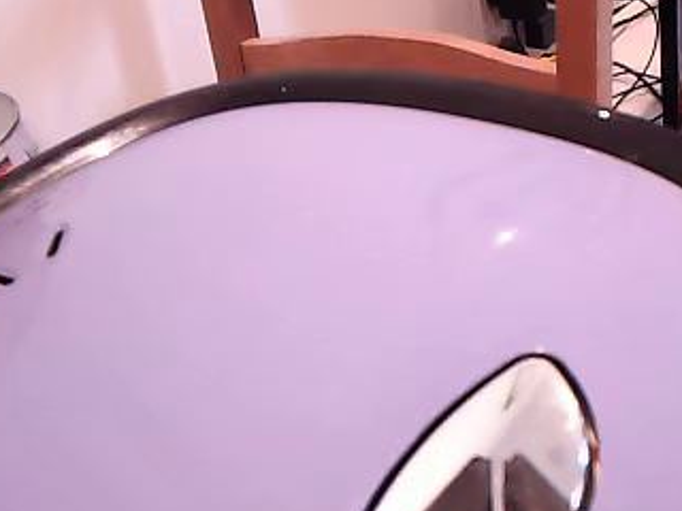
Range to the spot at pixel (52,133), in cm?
77.7
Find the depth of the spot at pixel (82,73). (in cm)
78.5
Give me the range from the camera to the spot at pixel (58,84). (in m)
0.772
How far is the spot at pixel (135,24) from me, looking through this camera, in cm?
80.9
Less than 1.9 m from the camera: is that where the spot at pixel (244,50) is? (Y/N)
Y.
